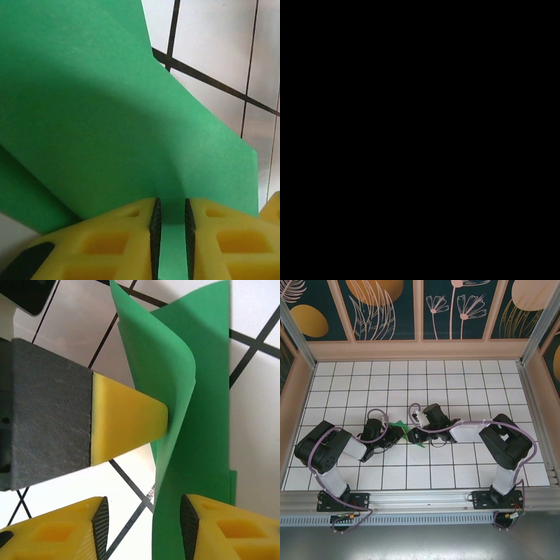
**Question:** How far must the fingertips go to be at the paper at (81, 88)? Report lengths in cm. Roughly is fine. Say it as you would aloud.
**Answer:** Five centimetres

